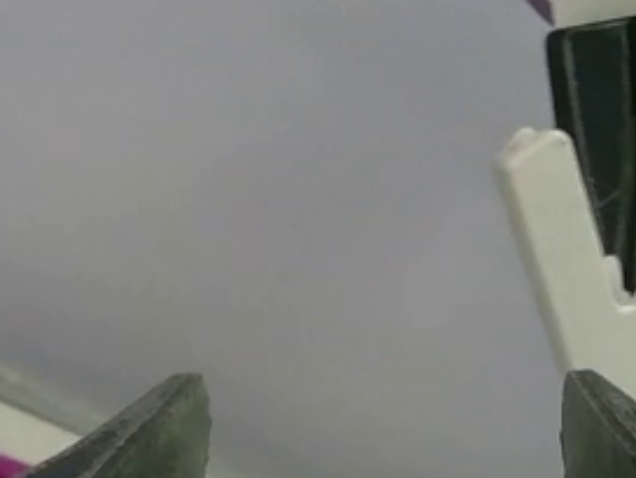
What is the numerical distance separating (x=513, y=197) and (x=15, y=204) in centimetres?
55.2

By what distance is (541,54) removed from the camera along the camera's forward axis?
0.601 metres

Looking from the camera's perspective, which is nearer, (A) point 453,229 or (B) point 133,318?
(A) point 453,229

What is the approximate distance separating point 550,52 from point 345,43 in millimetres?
312

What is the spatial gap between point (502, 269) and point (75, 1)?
0.350m

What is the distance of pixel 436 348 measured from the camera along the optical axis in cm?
70.7

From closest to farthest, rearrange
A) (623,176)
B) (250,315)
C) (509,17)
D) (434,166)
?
(623,176) → (509,17) → (434,166) → (250,315)

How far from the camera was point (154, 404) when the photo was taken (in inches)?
5.00

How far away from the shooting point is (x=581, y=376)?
137 mm

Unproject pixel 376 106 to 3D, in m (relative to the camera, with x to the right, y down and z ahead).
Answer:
(0.041, -0.091, 0.628)

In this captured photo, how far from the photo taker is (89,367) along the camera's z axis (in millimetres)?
745

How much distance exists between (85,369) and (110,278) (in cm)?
8.9

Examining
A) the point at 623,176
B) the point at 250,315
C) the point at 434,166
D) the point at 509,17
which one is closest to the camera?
the point at 623,176

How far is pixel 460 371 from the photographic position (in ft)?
2.342

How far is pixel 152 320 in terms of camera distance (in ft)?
2.363

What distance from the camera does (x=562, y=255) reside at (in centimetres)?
21.4

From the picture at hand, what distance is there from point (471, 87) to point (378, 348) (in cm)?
21.9

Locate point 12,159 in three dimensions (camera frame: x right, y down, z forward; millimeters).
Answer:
(-218, -56, 674)

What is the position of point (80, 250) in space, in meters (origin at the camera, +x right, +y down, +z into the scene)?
(-0.177, 0.009, 0.700)

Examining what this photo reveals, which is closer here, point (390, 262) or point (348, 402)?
point (390, 262)

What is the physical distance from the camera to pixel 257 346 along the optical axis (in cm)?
72.1

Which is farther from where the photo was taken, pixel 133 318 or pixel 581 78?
pixel 133 318

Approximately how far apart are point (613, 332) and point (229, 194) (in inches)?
18.25
